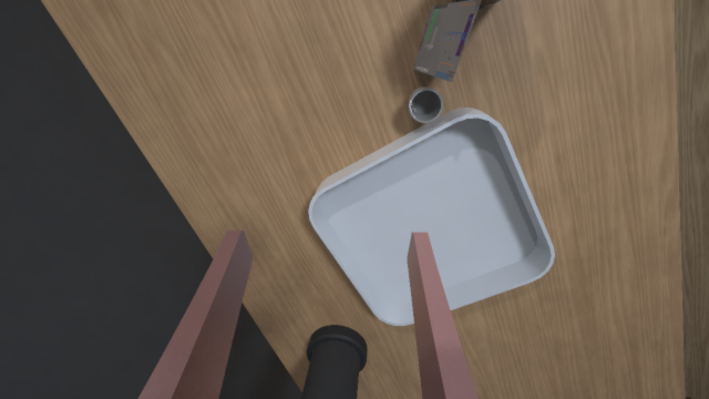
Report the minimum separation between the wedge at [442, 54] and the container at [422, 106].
1 centimeter.

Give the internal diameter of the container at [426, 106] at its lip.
3 centimeters.

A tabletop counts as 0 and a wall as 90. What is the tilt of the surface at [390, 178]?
0°.

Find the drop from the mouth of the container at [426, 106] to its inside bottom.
3 centimeters.

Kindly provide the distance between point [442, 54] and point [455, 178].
14 centimeters.

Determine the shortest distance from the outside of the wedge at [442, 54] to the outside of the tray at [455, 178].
4 centimeters.

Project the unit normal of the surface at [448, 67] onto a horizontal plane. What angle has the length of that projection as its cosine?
16°.

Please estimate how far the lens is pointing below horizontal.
65°.

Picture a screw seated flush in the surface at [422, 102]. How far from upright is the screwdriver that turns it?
0°.

